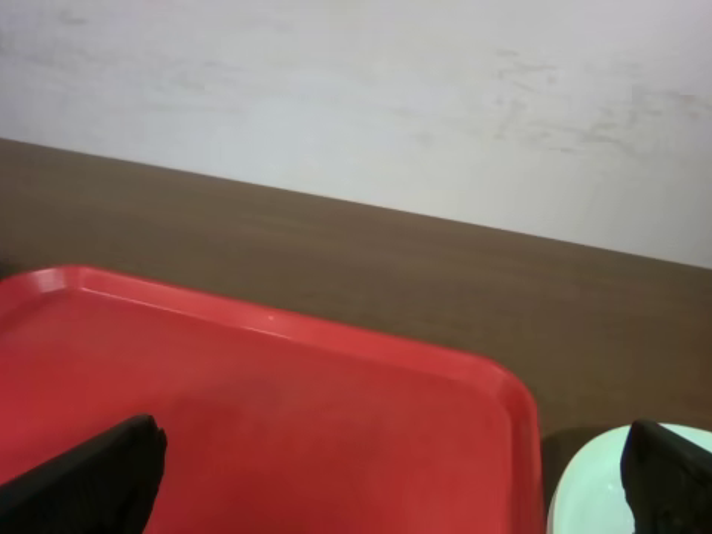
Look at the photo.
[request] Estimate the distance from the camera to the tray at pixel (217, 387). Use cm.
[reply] Somewhere near 33.0 centimetres.
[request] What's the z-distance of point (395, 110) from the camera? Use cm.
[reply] 56.9 centimetres, roughly.
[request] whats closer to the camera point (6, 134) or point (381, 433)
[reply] Point (381, 433), I think.
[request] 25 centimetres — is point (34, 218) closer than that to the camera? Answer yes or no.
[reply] no
